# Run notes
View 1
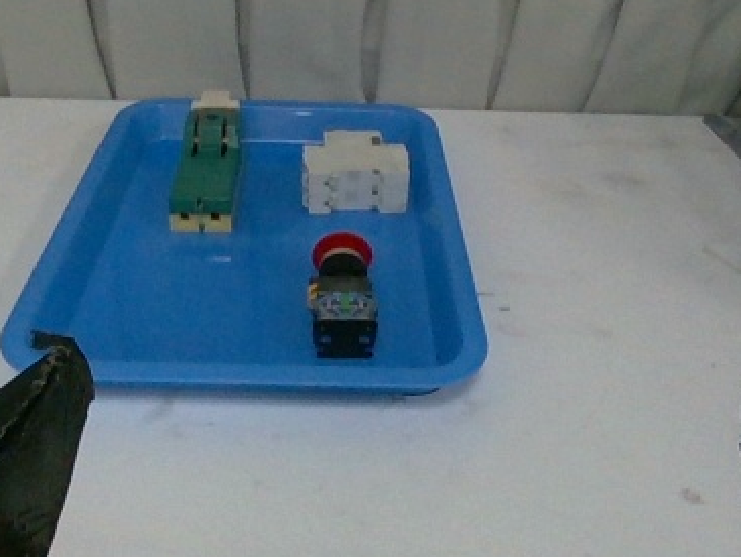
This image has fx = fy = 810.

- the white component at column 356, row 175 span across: 7.3 centimetres
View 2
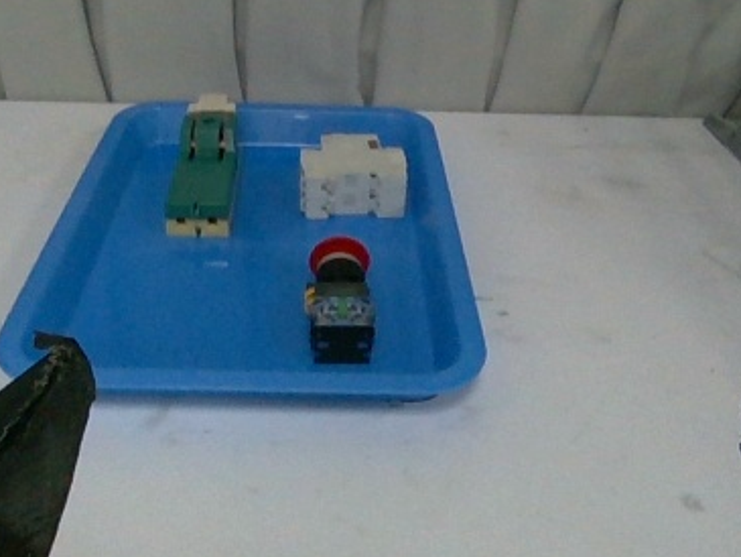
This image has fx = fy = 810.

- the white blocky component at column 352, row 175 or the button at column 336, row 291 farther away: the white blocky component
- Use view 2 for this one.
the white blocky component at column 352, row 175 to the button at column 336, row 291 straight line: 12.2 centimetres
